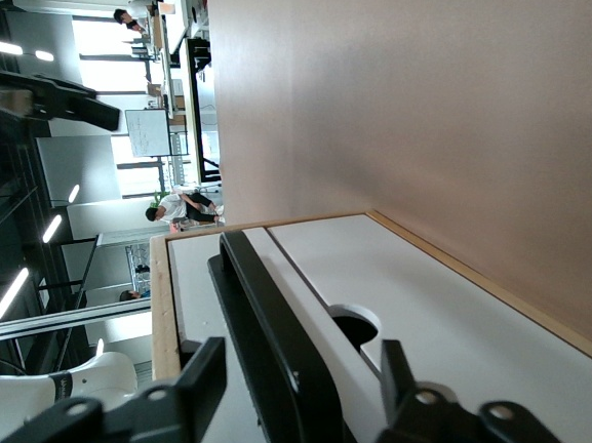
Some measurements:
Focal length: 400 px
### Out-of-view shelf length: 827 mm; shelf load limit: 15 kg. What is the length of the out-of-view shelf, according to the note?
827 mm

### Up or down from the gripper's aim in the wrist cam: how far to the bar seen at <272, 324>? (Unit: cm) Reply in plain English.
About 1.8 cm up.

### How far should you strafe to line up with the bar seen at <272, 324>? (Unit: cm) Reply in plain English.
It comes to 1.2 cm to the left.

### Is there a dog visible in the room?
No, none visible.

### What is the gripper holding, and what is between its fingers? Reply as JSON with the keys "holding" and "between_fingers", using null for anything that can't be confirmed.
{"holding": null, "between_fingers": "black handle"}

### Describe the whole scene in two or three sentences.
The view is turned on its side and shows a white panelled piece of furniture with light wood edging and a black handle, with dark gripper fingers in the foreground. Behind it is a bright office or lab with windows, desks, a whiteboard, ceiling lights and a few people. A plain brownish surface fills much of the right side.

